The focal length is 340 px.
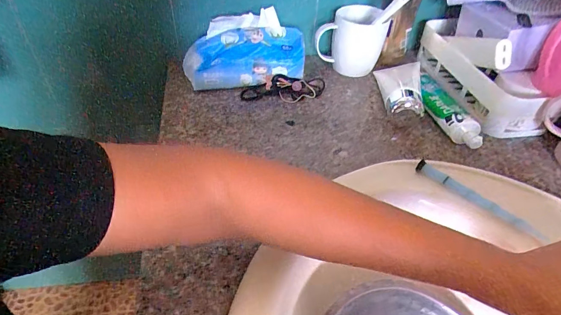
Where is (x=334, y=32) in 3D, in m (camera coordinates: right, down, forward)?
(0.085, -0.201, 0.557)

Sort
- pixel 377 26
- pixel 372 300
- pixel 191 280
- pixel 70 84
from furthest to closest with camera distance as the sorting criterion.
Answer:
pixel 70 84 > pixel 377 26 > pixel 372 300 > pixel 191 280

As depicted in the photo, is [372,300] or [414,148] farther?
[414,148]

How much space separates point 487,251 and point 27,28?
27.06 inches

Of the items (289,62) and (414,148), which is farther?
(289,62)

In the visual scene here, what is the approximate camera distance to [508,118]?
48.3cm

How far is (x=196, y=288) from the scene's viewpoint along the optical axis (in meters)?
0.318

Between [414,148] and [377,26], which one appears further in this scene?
[377,26]

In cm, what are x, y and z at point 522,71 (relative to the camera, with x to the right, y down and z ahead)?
(33.0, -11.8, 49.4)

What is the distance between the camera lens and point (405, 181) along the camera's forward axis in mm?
413

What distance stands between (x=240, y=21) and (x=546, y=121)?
0.451 meters

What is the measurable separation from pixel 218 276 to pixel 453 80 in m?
0.511

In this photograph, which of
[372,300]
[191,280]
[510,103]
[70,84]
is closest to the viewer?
[191,280]

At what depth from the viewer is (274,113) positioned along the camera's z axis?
0.519m

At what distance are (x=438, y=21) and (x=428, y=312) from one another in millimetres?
481

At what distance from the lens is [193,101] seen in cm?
54.2

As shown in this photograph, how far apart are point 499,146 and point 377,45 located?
9.43 inches

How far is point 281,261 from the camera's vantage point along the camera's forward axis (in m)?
0.344

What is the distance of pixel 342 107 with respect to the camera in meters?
0.539

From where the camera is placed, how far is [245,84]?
560mm

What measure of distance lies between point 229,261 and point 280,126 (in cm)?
22.4

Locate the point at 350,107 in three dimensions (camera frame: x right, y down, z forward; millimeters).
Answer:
(106, -78, 537)

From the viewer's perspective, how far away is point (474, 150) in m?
0.476
